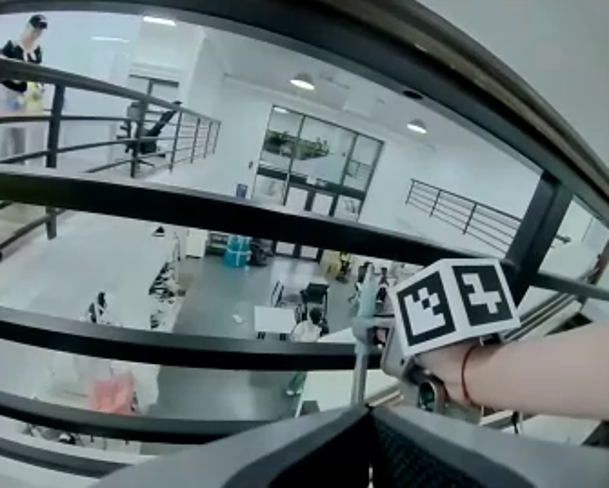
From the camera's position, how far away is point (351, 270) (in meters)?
7.072

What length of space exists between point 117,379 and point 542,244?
14.384 feet

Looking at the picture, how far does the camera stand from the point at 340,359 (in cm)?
35.6

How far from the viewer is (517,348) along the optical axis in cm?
16.5

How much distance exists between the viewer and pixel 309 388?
8.829 feet

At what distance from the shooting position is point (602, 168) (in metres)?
0.291

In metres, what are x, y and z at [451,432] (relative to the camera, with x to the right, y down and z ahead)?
(0.044, 0.060, 0.066)

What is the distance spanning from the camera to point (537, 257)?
34.4 cm

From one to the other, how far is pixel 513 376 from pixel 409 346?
0.087 m

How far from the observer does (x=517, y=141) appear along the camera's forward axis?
0.859ft

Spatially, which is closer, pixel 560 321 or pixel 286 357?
pixel 286 357

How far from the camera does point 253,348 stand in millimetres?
328

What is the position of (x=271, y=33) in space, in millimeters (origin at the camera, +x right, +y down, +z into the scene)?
(-33, -173, 203)

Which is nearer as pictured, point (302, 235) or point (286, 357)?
point (302, 235)

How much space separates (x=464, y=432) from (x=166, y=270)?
473.6 cm

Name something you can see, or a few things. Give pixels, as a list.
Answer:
- handle (357, 377)

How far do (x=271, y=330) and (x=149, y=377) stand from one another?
1.947m

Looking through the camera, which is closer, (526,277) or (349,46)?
(349,46)
